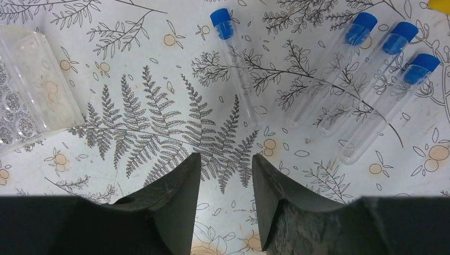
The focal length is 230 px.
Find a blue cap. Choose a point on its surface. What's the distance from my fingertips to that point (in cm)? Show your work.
Where the fingertips would meet: at (225, 158), depth ≈ 14.9 cm
Blue cap: at (425, 62), depth ≈ 14.0 cm
Forward = object depth − fingertip depth = 14.0 − 14.9 = -0.9 cm
Right of the fingertips ≈ 12.4 cm
Down from the fingertips ≈ -6.0 cm
Total distance = √(forward² + right² + down²) = √((-0.9)² + 12.4² + (-6.0)²) = 13.8 cm
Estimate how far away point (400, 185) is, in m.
0.167
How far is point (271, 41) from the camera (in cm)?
15.9
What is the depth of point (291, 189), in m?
0.086
